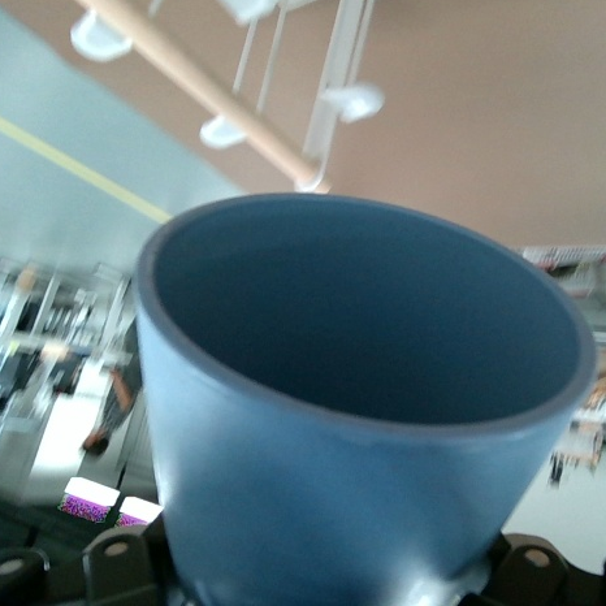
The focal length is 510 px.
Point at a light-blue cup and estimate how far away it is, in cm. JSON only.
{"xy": [366, 375], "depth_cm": 13.6}
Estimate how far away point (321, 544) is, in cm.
7.3
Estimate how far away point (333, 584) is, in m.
0.079
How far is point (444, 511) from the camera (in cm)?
7.2
